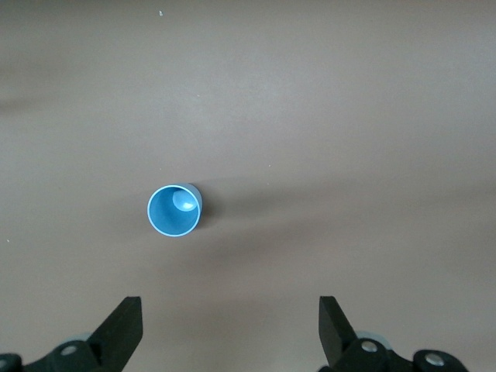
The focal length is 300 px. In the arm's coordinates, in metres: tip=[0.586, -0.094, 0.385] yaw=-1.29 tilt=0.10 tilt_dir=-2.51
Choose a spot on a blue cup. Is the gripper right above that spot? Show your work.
Blue cup: at (174, 205)
Spot straight below the gripper: (237, 185)
Gap right in the image ≈ -0.113 m
Gap up in the image ≈ -0.031 m
Image right, in the arm's axes = (cos(yaw), sin(yaw)) = (cos(-1.29), sin(-1.29)) = (0.277, -0.961)
Image up, in the arm's axes = (-sin(yaw), cos(yaw)) = (0.961, 0.277)
Move = gap right · image right + gap up · image up = -0.113 · (0.277, -0.961) + (-0.031) · (0.961, 0.277) = (-0.061, 0.100) m
New position = tip + move = (0.586, -0.094) + (-0.061, 0.100) = (0.525, 0.006) m
Length of the move = √((-0.061)² + 0.100²) = 0.117 m
Lined up (within 0.02 m)? 0.117 ≥ 0.02, so no
